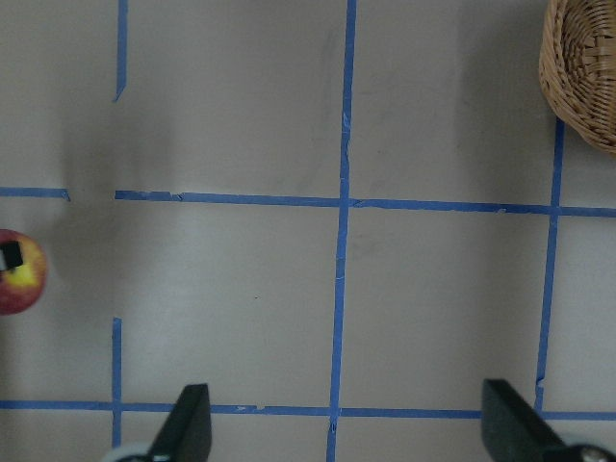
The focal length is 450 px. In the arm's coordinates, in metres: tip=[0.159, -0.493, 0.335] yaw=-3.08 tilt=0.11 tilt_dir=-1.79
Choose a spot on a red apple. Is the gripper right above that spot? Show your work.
Red apple: pixel (22, 283)
Going straight down, the gripper lands at: (313, 280)
Offset right in the picture ≈ -0.270 m
Offset up in the picture ≈ 0.013 m
Picture right, in the arm's axes = (cos(yaw), sin(yaw)) = (cos(-3.08), sin(-3.08)) = (-0.998, -0.062)
Picture up, in the arm's axes = (-sin(yaw), cos(yaw)) = (0.062, -0.998)
Move = offset right × picture right + offset up × picture up = -0.270 × (-0.998, -0.062) + 0.013 × (0.062, -0.998) = (0.270, 0.004) m
Goal = tip + move = (0.159, -0.493) + (0.270, 0.004) = (0.429, -0.489) m
Distance to move = √(0.270² + 0.004²) = 0.270 m
Lined up (within 0.02 m)? 0.270 ≥ 0.02, so no
